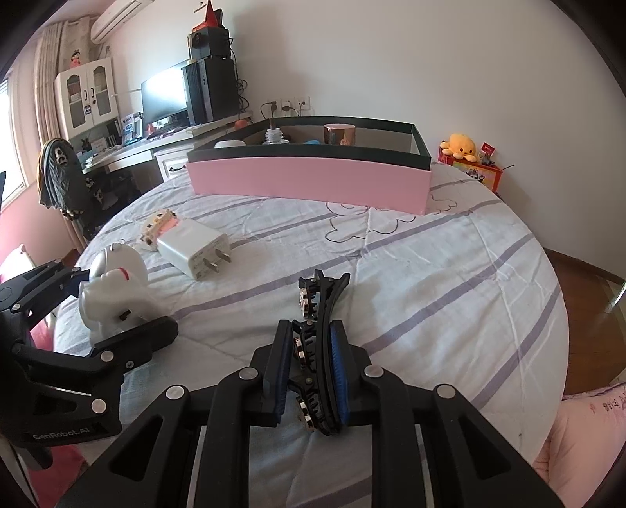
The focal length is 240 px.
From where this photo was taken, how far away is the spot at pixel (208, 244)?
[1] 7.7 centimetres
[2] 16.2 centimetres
[2]
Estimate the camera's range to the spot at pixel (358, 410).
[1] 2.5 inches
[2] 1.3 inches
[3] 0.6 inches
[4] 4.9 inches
[1]
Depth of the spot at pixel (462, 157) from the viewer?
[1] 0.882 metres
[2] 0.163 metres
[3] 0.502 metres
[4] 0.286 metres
[1]
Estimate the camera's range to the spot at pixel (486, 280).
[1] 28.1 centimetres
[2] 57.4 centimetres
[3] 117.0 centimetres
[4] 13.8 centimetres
[4]
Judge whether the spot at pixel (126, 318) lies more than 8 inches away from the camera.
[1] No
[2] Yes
[1]
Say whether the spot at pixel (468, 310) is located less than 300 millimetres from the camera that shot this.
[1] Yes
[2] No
[1]
